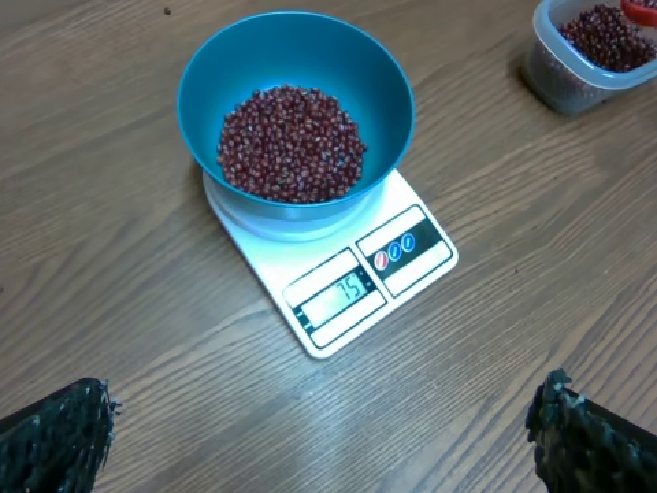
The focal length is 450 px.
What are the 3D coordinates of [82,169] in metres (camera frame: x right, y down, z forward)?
(-0.216, -0.068, 0.388)

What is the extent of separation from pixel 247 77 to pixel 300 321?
0.20 m

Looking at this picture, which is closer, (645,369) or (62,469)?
(62,469)

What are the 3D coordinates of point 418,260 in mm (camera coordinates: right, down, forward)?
(74, 12, 369)

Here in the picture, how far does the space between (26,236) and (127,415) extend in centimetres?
17.1

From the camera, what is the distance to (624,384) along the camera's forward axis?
366 millimetres

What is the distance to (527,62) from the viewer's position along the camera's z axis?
45.2 centimetres

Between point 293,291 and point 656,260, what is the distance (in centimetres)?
34.0

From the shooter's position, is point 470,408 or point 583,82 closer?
point 470,408

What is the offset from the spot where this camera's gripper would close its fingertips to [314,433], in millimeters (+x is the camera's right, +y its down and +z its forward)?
(-9, 104, 233)

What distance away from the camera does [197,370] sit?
1.100 ft

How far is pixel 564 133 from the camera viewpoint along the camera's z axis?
17.89 inches

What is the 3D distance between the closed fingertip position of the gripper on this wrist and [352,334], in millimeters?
251

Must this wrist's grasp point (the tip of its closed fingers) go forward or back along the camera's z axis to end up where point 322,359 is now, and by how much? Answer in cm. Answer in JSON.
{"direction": "forward", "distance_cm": 25.3}

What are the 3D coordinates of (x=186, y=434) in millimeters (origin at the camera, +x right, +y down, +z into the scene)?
(-102, 136, 319)

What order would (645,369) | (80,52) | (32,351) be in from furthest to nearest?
(80,52) → (645,369) → (32,351)

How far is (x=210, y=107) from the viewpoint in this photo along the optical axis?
34.2 centimetres

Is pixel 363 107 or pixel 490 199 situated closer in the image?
pixel 363 107

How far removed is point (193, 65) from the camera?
0.31 meters

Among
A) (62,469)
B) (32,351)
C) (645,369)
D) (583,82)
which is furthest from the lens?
(583,82)

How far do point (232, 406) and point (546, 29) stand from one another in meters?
0.42

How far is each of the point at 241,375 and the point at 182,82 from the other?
0.22 metres

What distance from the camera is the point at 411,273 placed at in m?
0.36

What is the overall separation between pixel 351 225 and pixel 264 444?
0.18m

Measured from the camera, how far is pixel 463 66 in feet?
1.56

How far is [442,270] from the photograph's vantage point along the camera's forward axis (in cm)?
37.0

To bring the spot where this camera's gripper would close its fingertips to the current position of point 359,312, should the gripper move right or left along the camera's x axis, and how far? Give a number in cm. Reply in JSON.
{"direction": "right", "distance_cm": 2.5}
